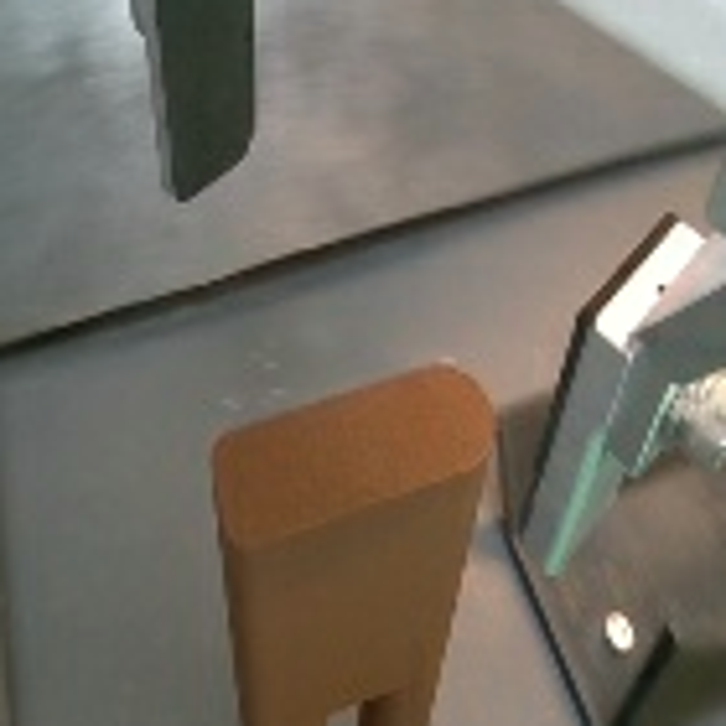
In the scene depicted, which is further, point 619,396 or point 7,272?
point 7,272

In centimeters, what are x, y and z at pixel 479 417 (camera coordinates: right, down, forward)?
(2.6, 0.9, 18.3)

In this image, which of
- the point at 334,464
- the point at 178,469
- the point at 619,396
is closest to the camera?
the point at 619,396

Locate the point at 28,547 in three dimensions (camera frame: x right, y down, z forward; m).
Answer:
(-0.141, 0.058, 0.330)

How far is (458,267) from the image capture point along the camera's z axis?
1.408ft

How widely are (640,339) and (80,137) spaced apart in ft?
1.100

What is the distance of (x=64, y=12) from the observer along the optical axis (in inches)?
14.99

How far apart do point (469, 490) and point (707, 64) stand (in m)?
0.114

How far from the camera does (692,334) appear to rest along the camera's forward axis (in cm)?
9.9

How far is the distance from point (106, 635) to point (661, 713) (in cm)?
20.7

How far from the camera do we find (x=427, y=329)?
1.331ft

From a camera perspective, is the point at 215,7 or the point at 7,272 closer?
the point at 215,7

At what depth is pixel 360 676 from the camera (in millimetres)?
215

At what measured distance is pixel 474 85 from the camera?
439mm

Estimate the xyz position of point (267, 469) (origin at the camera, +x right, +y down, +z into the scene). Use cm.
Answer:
(-2.1, 1.7, 17.2)

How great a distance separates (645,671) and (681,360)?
182 millimetres

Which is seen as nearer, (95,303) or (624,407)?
(624,407)

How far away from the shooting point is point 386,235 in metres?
0.434

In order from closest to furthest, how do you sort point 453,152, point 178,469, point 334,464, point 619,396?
point 619,396 → point 334,464 → point 178,469 → point 453,152

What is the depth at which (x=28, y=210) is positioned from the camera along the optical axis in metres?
0.377

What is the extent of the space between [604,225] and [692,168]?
69 millimetres

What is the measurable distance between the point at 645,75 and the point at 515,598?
0.253 metres

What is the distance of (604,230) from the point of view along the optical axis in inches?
17.62
